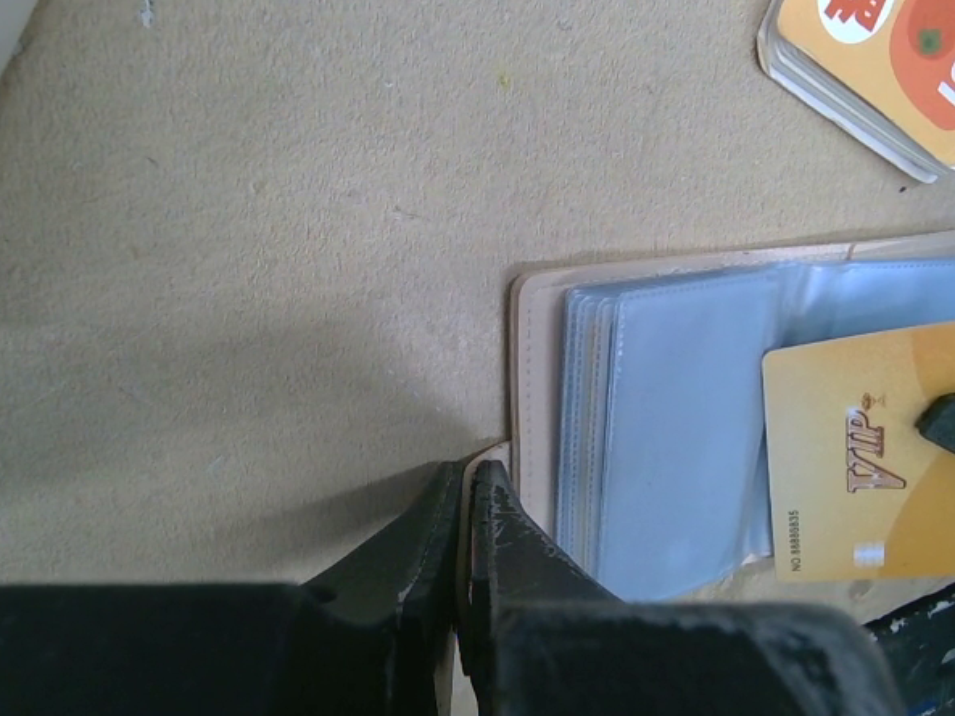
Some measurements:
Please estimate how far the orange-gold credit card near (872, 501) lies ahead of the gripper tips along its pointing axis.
10 mm.
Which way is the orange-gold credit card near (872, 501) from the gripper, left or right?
Right.
